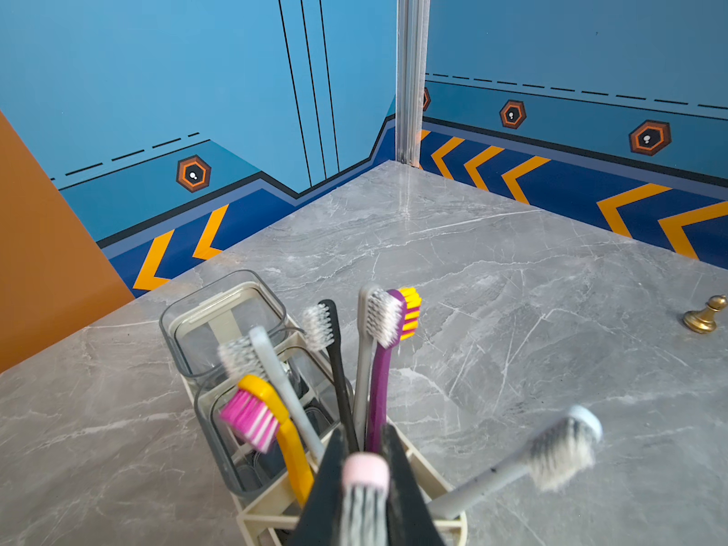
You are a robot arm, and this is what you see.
Query: quick q: the pink toothbrush at 366,473 under 2 inches from the cam?
Result: no
Query: Find which of point 107,436 and point 588,448 lies farther from the camera.
Result: point 107,436
Query: camera distance: point 467,93 less than point 164,266?
Result: no
Query: From this vantage point, how far off is point 127,214 (inches)? A rough figure will do.
Result: 15 inches
